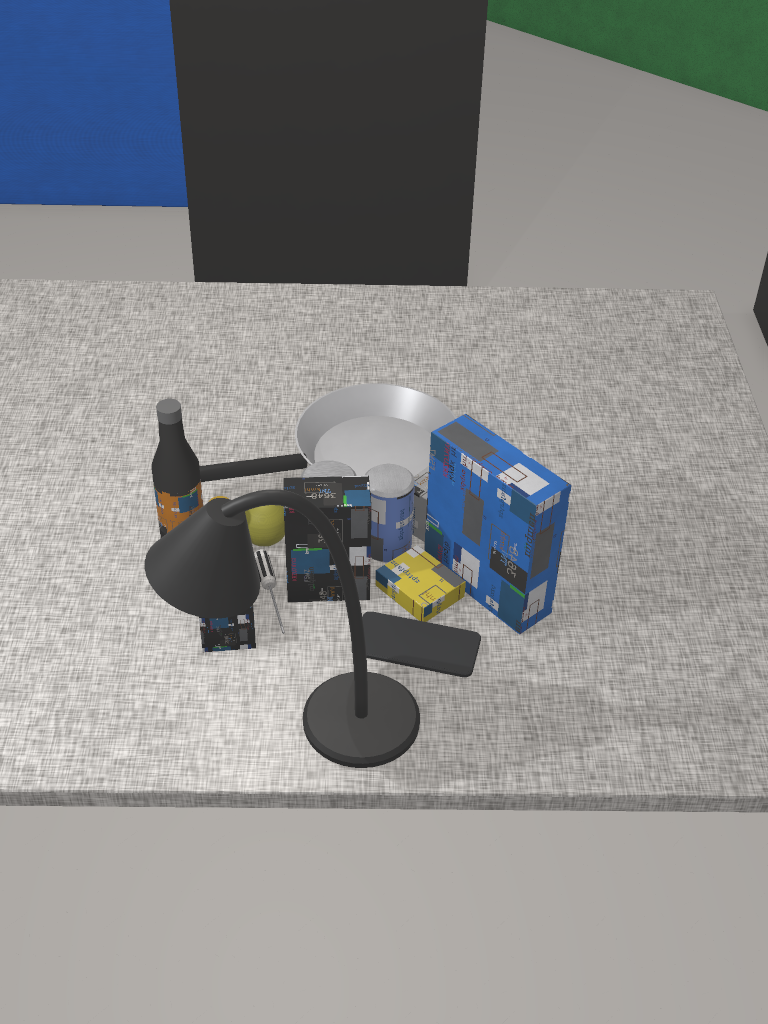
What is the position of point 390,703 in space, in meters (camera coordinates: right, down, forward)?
(0.008, 0.223, 1.483)

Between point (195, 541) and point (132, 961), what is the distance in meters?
0.964

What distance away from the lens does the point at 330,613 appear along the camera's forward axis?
161.3cm

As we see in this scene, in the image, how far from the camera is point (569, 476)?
5.988ft

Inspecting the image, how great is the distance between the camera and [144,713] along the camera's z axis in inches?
58.54

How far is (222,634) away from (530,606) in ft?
1.245

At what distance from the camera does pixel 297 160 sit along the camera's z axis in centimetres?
298.6

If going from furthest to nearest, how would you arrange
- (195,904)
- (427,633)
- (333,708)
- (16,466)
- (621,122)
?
1. (621,122)
2. (195,904)
3. (16,466)
4. (427,633)
5. (333,708)

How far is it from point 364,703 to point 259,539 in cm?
31.7

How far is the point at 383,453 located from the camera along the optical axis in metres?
1.849

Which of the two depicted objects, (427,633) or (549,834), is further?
(549,834)

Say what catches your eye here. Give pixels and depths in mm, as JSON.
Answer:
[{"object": "phone", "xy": [420, 644], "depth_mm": 1566}, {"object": "screwdriver", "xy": [267, 577], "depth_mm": 1632}]

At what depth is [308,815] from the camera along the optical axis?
6.995ft

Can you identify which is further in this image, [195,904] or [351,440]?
[195,904]

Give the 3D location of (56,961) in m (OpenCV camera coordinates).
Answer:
(-0.497, 0.682, 1.927)

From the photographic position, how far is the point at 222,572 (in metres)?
1.257

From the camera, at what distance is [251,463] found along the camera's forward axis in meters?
1.741

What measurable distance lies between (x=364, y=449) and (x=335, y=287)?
451 millimetres
